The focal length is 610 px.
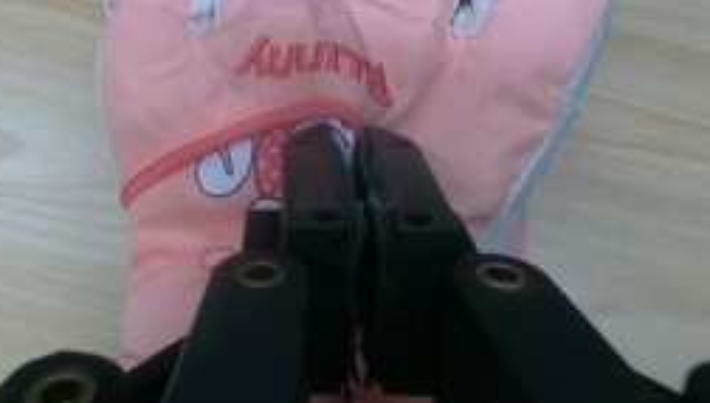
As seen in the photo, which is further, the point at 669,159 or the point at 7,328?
the point at 669,159

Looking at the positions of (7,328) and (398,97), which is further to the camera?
(7,328)

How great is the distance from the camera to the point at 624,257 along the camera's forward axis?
19.6cm

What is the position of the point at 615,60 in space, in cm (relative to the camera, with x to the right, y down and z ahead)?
(9.2, -5.1, 22.6)

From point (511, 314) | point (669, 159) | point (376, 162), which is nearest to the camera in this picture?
point (511, 314)

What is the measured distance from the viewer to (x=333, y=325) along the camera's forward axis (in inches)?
3.23

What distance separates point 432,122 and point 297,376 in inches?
3.47

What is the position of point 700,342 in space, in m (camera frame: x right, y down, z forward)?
(0.097, 0.039, 0.190)

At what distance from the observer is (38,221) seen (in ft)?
0.559

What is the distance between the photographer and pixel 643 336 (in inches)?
7.38

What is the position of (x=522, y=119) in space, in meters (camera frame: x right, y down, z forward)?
(0.035, -0.018, 0.136)

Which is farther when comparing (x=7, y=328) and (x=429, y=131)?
(x=7, y=328)

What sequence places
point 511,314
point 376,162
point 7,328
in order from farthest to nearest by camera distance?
point 7,328
point 376,162
point 511,314

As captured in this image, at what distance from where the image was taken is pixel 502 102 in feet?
0.443

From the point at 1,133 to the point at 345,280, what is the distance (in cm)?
14.9

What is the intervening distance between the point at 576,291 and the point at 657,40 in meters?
0.106

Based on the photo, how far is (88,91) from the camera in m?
0.189

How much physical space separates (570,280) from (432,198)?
0.119 m

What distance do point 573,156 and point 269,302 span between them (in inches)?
6.43

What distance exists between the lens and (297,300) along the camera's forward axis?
0.068 m

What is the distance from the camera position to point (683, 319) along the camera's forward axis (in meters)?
0.191

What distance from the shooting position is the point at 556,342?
0.064 metres

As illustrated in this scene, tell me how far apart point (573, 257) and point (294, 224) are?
13.6 centimetres
